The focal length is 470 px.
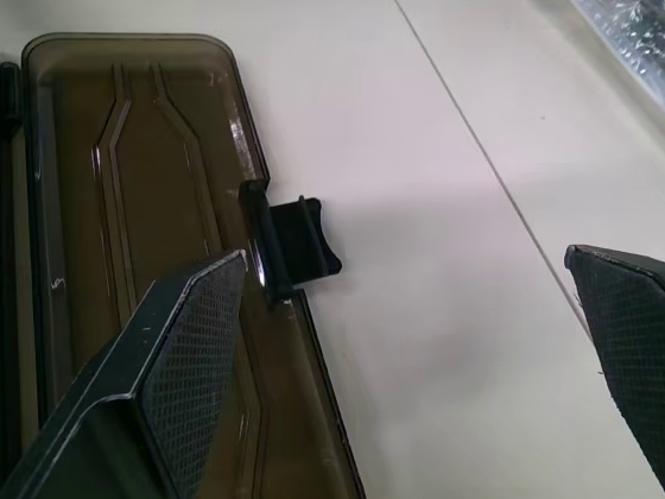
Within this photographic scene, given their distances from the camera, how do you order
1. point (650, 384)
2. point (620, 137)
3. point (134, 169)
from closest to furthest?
point (650, 384) < point (134, 169) < point (620, 137)

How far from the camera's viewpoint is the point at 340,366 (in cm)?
16.6

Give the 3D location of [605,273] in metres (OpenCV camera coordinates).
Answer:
(0.051, 0.005, 0.086)

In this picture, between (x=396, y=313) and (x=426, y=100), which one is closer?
(x=396, y=313)

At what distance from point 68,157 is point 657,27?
0.347 metres

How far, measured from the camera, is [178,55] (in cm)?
21.4

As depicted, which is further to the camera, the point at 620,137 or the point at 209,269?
the point at 620,137

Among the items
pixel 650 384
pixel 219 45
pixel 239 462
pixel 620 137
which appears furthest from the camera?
pixel 620 137

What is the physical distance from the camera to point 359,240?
0.638 ft

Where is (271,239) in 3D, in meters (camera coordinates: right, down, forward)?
(-0.023, -0.004, 0.179)

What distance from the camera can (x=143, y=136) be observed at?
189mm

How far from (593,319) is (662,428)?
0.084ft

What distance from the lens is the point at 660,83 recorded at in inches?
11.34

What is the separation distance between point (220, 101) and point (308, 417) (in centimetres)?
13.8

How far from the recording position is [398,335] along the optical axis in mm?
178

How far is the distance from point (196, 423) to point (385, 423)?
0.101 m

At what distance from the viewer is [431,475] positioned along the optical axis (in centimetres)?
15.6

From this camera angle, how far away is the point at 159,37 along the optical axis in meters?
0.215

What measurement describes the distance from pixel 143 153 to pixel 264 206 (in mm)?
52

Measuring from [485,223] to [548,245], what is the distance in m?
0.035

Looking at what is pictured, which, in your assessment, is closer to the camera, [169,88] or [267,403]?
[267,403]

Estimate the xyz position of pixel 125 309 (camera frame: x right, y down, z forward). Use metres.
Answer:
(-0.067, 0.020, 0.154)

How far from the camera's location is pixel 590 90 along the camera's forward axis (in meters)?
0.308
